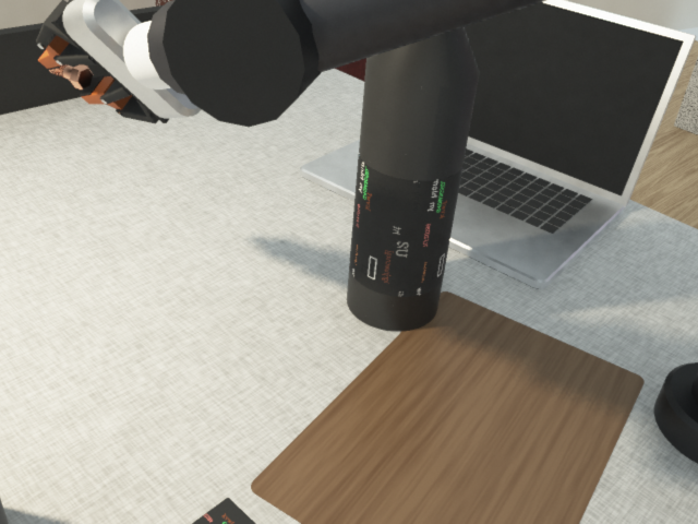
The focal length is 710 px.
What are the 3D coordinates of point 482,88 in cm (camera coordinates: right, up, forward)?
(17.7, 22.9, 93.3)

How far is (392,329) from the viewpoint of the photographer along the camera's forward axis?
64.2 centimetres

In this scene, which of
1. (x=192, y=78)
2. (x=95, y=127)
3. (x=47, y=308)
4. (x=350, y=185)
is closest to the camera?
(x=192, y=78)

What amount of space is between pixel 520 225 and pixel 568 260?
0.075m

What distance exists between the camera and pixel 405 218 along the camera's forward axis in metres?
0.575

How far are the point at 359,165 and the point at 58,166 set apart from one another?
43.7cm

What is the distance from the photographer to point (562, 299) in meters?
0.701

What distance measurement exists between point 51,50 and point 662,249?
2.122 ft

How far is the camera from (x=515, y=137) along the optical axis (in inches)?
36.08

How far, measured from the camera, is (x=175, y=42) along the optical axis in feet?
1.157

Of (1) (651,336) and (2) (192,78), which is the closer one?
(2) (192,78)

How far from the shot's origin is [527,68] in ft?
2.925

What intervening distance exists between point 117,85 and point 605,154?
0.585 m

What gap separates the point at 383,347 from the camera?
62.5 cm

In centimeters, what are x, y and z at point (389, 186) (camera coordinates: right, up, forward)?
(3.3, 6.0, 56.3)

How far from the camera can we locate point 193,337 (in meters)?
0.620
